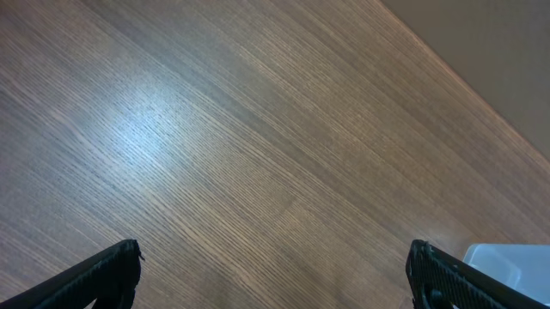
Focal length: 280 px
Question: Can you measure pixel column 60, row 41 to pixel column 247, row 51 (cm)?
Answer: 18.2 centimetres

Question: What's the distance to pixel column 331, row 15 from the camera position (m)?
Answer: 0.346 metres

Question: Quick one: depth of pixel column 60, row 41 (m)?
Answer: 0.268 metres

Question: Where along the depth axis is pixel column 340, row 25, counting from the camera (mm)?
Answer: 347 millimetres

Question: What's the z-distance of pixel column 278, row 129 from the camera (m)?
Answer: 0.301 metres

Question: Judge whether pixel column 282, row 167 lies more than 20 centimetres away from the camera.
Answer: yes

